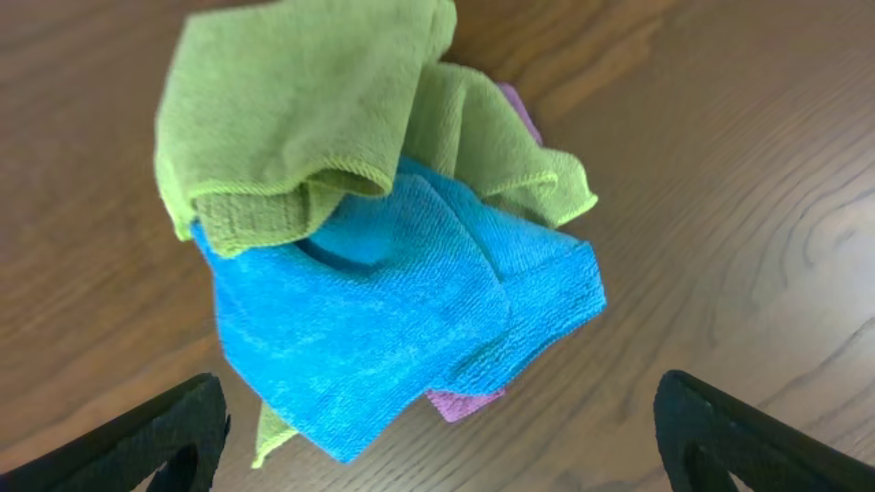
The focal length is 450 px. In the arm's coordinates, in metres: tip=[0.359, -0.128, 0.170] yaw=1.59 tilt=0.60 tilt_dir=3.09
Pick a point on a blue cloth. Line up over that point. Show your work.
Blue cloth: at (393, 308)
Going straight down, the gripper lands at: (423, 358)
Gap right in the image ≈ -0.015 m
Gap up in the image ≈ 0.023 m
Image right, in the arm's axes = (cos(yaw), sin(yaw)) = (cos(1.59), sin(1.59)) = (-0.019, 1.000)
Image up, in the arm's axes = (-sin(yaw), cos(yaw)) = (-1.000, -0.019)
Move = gap right × image right + gap up × image up = -0.015 × (-0.019, 1.000) + 0.023 × (-1.000, -0.019) = (-0.023, -0.015) m
Target = tip + move = (0.359, -0.128) + (-0.023, -0.015) = (0.336, -0.143) m
Length of the move = √((-0.023)² + (-0.015)²) = 0.027 m
Lined up before the move (within 0.02 m)? 0.027 ≥ 0.02, so no
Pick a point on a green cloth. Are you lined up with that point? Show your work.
Green cloth: at (311, 88)
Going straight down, the gripper lands at: (423, 358)
Gap right in the image ≈ -0.053 m
Gap up in the image ≈ 0.122 m
Image right, in the arm's axes = (cos(yaw), sin(yaw)) = (cos(1.59), sin(1.59)) = (-0.019, 1.000)
Image up, in the arm's axes = (-sin(yaw), cos(yaw)) = (-1.000, -0.019)
Move = gap right × image right + gap up × image up = -0.053 × (-0.019, 1.000) + 0.122 × (-1.000, -0.019) = (-0.121, -0.055) m
Target = tip + move = (0.359, -0.128) + (-0.121, -0.055) = (0.238, -0.183) m
Length of the move = √((-0.121)² + (-0.055)²) = 0.133 m
Lined up (within 0.02 m)? 0.133 ≥ 0.02, so no
